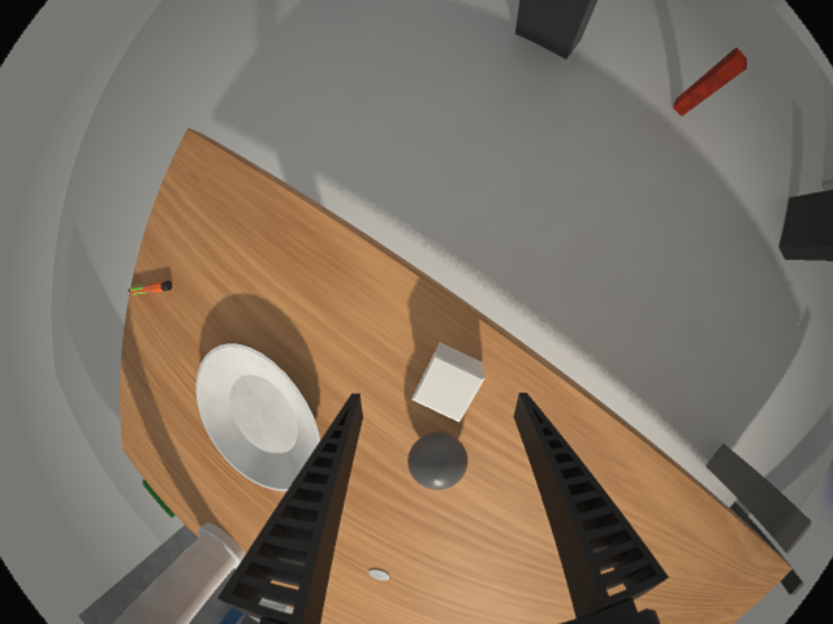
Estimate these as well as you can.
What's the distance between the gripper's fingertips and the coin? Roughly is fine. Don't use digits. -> twenty-nine centimetres
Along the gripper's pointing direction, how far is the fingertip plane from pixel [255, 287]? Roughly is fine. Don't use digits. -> eleven centimetres
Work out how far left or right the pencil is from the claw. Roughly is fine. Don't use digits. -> left thirty-one centimetres
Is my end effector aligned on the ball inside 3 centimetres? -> no
